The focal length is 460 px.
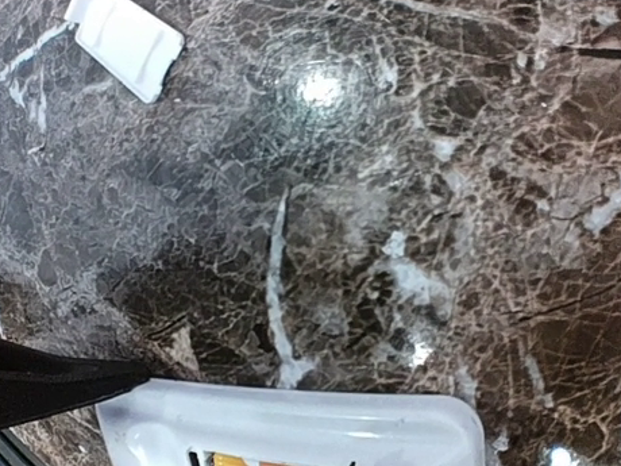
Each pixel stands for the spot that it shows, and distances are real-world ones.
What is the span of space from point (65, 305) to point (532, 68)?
0.607ft

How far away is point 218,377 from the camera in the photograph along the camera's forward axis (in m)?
0.136

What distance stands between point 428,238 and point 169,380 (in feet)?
0.306

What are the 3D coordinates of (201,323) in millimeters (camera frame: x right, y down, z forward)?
(-33, 27, 136)

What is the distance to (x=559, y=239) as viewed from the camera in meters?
0.087

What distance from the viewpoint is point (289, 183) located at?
116 mm

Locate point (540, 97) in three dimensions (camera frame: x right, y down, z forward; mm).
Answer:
(47, -29, 85)

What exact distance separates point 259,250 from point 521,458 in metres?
0.086

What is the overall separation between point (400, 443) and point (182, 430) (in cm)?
6.4

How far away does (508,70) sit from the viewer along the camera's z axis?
0.289 ft

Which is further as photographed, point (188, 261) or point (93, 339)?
point (93, 339)

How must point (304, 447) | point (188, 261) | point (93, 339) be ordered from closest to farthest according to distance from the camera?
point (304, 447) → point (188, 261) → point (93, 339)

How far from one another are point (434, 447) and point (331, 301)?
0.044 metres

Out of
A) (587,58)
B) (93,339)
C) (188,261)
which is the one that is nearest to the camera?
(587,58)

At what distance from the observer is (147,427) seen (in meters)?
0.128

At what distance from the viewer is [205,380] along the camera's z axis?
13.9 cm

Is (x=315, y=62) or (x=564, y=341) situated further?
(x=315, y=62)

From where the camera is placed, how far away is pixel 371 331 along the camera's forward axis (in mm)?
110

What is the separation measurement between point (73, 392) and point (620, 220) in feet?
0.490

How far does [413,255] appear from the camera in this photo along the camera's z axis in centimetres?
10.3

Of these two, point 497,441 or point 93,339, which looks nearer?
point 497,441

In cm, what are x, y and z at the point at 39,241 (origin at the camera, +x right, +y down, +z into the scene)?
(-11.8, 0.2, 17.9)

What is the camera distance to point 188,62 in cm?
12.8
